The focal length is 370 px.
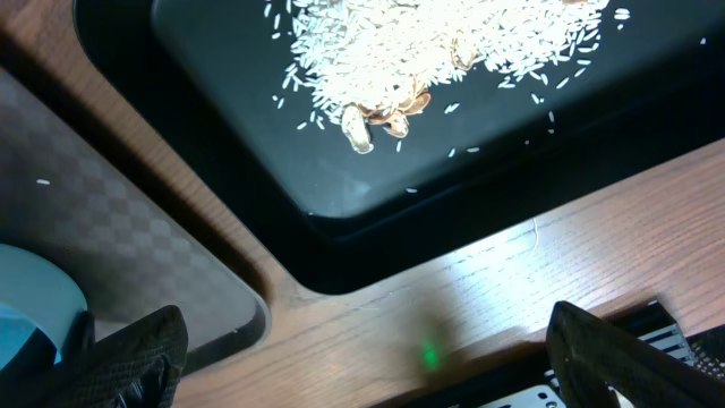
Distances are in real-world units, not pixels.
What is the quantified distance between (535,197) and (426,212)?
0.061 meters

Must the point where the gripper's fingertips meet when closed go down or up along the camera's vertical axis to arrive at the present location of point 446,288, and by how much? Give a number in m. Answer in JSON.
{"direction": "down", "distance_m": 0.029}

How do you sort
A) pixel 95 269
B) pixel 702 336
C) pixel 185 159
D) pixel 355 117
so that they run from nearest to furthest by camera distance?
1. pixel 185 159
2. pixel 355 117
3. pixel 95 269
4. pixel 702 336

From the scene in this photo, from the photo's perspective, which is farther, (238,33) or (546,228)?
(546,228)

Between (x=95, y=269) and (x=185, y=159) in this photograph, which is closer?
(x=185, y=159)

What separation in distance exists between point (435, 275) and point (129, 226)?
21.1 centimetres

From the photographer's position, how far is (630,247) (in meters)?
0.247

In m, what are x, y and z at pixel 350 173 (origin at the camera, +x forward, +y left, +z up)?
(0.218, 0.005, 0.017)

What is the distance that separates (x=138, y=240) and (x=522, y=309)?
28.5cm

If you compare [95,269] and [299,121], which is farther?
[95,269]

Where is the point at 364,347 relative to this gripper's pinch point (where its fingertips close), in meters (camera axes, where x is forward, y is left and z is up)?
(0.218, -0.005, -0.089)

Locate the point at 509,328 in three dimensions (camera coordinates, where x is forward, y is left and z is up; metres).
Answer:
(0.296, -0.122, -0.102)

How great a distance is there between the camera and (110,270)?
0.264 metres

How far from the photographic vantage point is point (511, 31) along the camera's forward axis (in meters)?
0.171

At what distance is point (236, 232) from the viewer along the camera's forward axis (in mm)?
247

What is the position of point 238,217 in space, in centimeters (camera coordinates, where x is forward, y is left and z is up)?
(18.6, 6.1, -0.7)

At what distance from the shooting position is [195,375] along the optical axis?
32.1 centimetres

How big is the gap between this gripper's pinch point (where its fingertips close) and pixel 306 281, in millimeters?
122

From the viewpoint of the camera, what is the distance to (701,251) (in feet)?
0.816

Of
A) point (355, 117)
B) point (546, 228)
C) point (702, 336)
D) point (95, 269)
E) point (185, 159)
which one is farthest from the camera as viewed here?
point (702, 336)

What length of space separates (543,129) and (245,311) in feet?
0.800

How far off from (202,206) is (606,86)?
241mm

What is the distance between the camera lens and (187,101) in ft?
0.604

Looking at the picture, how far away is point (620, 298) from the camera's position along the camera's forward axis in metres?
0.276

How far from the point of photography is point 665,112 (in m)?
0.181

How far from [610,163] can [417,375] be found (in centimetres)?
24.8

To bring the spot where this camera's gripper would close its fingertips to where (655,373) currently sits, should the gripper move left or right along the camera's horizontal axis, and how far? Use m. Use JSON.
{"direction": "right", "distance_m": 0.050}
